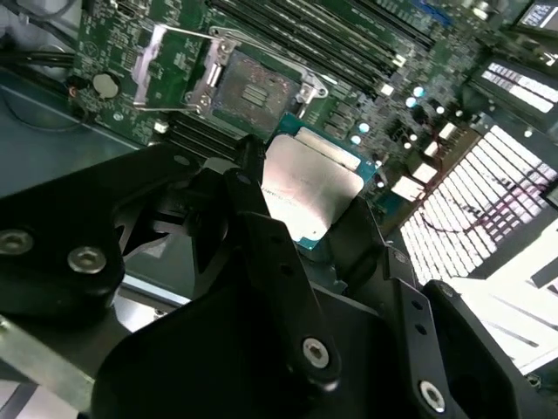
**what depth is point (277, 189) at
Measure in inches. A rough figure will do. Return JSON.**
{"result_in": 6}

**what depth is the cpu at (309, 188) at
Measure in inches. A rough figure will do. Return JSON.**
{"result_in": 6}

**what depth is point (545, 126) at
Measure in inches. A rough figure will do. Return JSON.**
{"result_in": 7}

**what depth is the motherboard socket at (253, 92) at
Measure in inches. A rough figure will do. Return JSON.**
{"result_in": 11}

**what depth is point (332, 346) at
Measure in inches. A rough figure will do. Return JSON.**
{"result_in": 3}

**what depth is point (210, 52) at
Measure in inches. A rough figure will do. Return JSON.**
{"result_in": 10}

